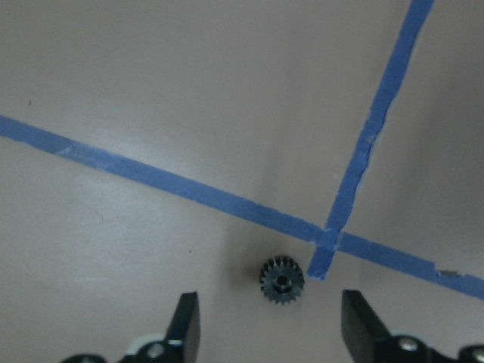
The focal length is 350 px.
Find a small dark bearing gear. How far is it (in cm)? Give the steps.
Position in the image: (281, 274)
Endpoints: (282, 256), (282, 303)
Size in pixels = 303 − 256 = 47 px
True size ≈ 2.3 cm
Depth = focal length × true size ÷ size in pixels = 350 × 2.3 ÷ 47 = 17.1 cm
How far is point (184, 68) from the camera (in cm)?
17.2
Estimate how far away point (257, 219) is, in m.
0.18
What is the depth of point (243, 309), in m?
0.18
